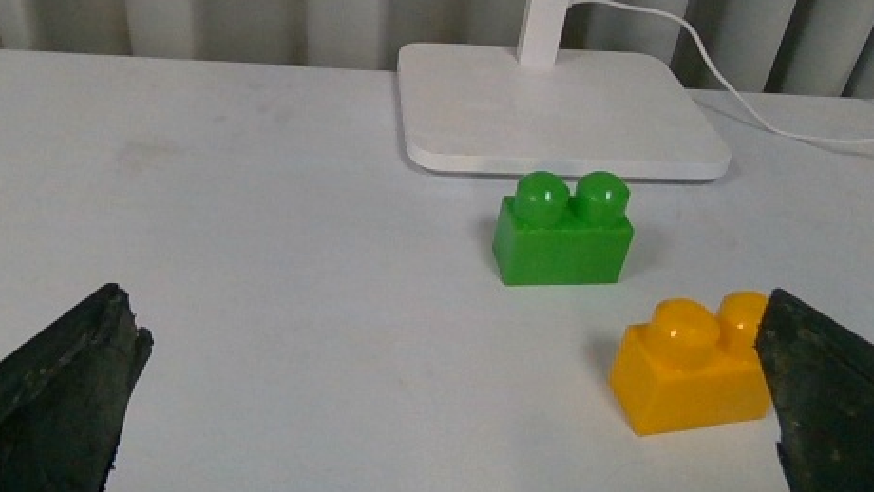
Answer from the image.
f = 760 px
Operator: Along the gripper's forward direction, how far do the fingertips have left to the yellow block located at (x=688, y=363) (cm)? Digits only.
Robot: 14.9
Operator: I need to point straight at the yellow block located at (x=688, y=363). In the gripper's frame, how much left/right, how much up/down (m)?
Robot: right: 0.121, then down: 0.155
